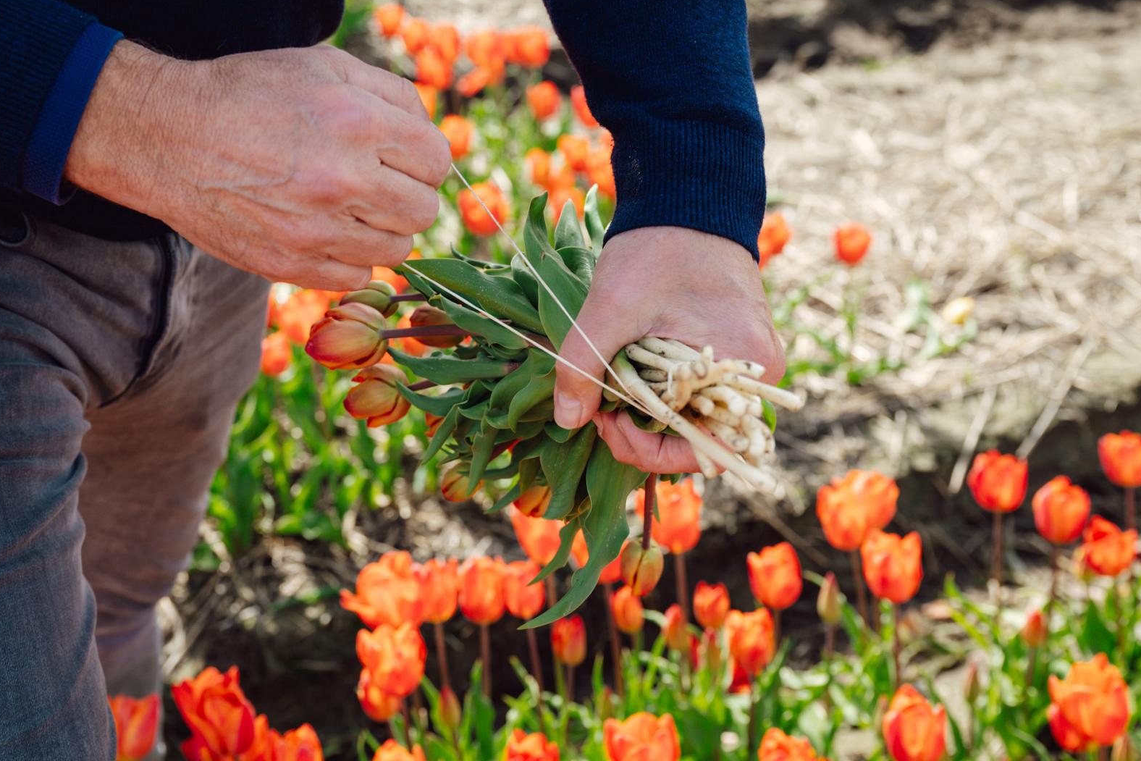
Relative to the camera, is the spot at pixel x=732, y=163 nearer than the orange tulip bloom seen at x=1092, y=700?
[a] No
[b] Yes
[b] Yes
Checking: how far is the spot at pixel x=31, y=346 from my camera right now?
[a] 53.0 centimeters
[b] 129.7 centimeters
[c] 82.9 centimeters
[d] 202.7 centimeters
[c] 82.9 centimeters
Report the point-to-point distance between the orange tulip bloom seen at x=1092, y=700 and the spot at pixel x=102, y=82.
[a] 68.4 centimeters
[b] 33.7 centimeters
[a] 68.4 centimeters
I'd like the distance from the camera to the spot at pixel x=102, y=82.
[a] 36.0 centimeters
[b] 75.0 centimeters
[b] 75.0 centimeters
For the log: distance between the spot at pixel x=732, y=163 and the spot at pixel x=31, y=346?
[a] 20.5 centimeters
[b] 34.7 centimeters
[b] 34.7 centimeters
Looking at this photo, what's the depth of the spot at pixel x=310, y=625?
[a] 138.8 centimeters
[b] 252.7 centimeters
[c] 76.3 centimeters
[a] 138.8 centimeters
